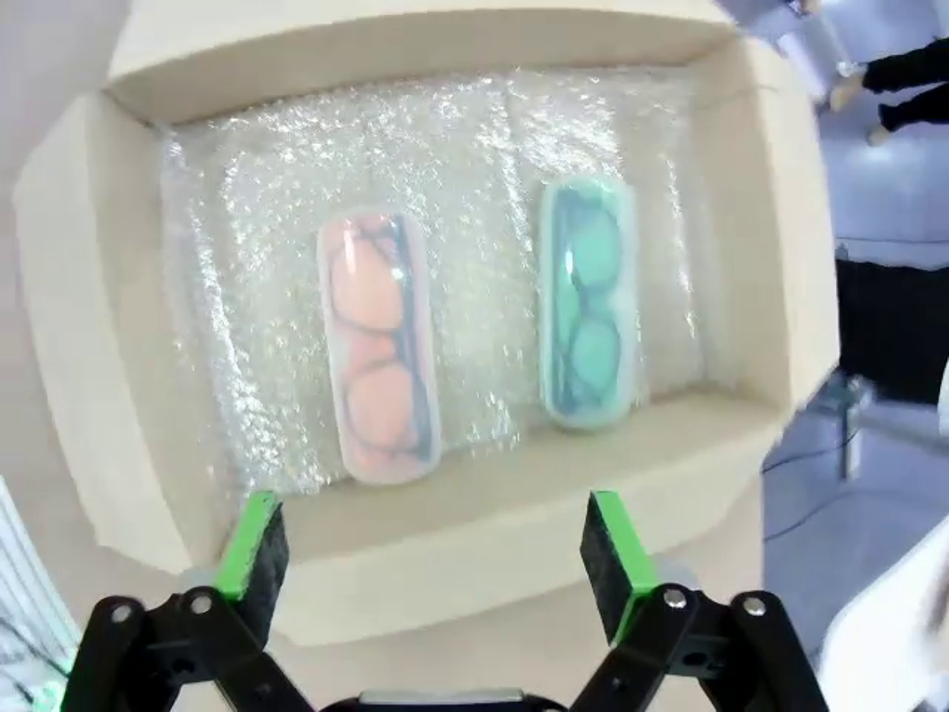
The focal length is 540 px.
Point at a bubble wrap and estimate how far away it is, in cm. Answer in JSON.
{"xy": [463, 152], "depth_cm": 30.9}
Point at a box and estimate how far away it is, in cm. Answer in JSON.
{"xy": [472, 540], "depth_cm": 26.1}
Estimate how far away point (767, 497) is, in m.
1.510
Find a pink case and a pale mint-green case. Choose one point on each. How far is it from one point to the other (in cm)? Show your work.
Pink case: pixel (371, 251), depth ≈ 30.2 cm
Pale mint-green case: pixel (590, 344), depth ≈ 31.9 cm
Difference across the image ≈ 14.0 cm
Depth difference = 31.9 − 30.2 = 1.7 cm
Straight-line distance = √(difference across the image² + depth difference²) = √(14.0² + 1.7²) = 14.1 cm
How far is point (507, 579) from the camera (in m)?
0.311
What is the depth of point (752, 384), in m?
0.320
